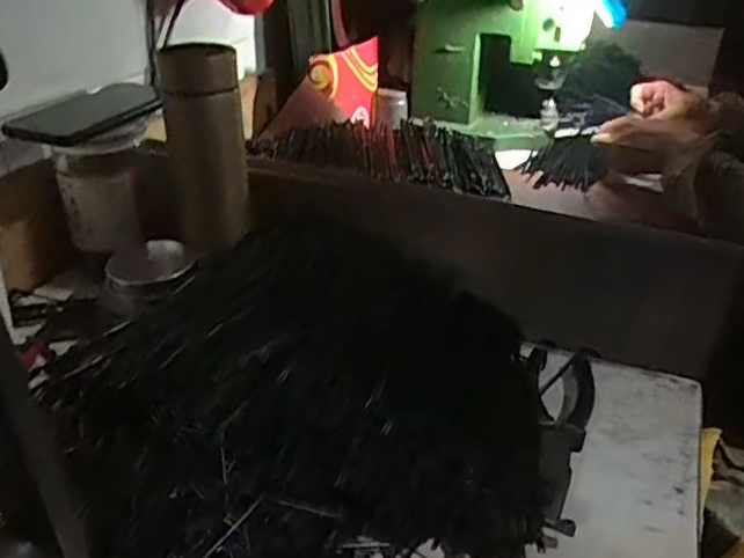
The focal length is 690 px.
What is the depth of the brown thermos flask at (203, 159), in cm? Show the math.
Opposite edges: (194, 42), (217, 250)
Actual size ≈ 18.3 cm
Size in the image = √((217 − 194)² + (250 − 42)²) = 209 px
Distance from the camera = focal length × actual size / size in the image = 690 × 18.3 / 209 = 60.4 cm
